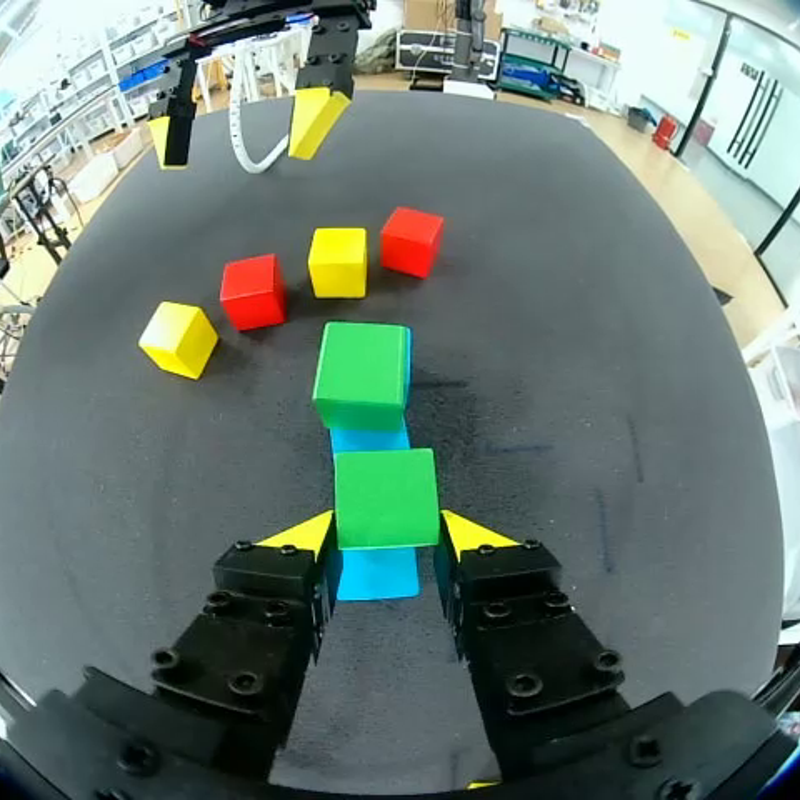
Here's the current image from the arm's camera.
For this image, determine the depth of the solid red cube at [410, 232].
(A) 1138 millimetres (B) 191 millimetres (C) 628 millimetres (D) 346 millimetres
(B)
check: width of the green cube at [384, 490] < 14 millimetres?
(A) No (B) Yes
(A)
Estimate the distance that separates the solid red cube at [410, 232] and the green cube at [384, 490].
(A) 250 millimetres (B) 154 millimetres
(B)
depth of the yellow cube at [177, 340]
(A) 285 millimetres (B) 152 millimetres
(B)
